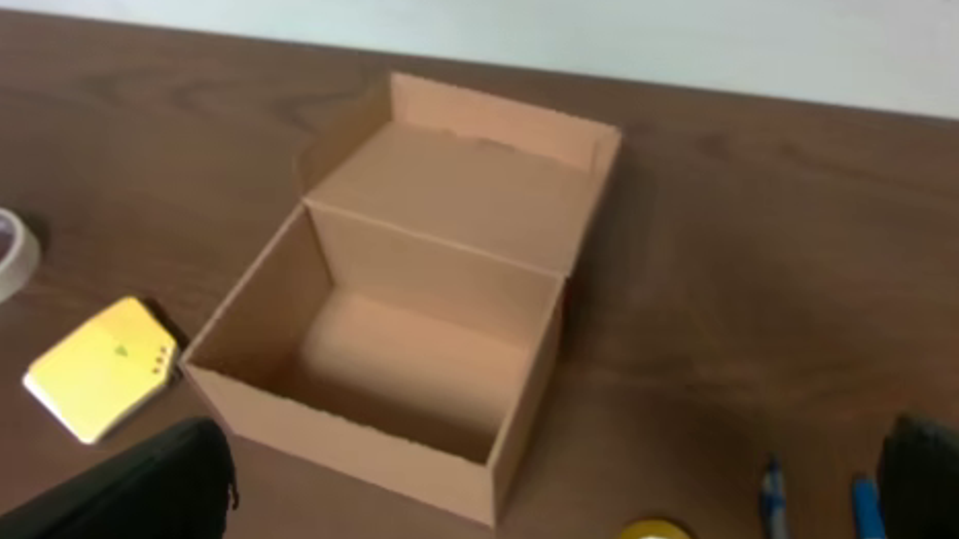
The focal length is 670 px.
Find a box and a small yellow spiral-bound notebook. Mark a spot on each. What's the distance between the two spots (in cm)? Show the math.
Box: pixel (371, 354), depth ≈ 49.4 cm
Small yellow spiral-bound notebook: pixel (99, 373), depth ≈ 46.1 cm
Difference across the image ≈ 18.1 cm
Depth difference = 49.4 - 46.1 = 3.3 cm
Distance = √(difference across the image² + depth difference²) = √(18.1² + 3.3²) = 18.4 cm
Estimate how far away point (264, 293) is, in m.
0.44
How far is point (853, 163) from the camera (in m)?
0.64
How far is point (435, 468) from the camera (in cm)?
37.1
